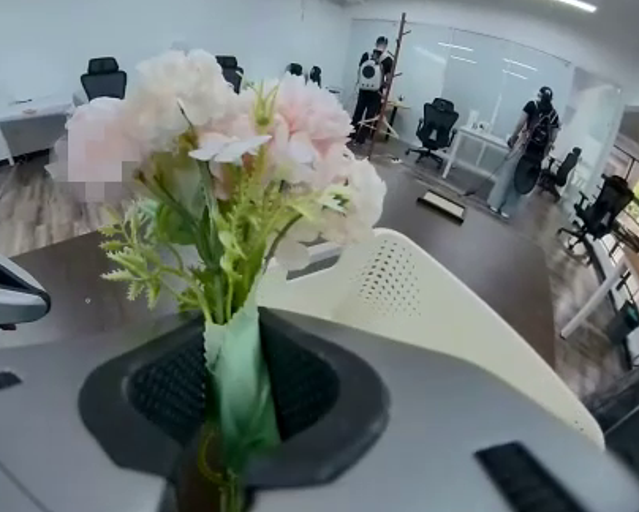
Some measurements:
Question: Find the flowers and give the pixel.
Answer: (215, 150)

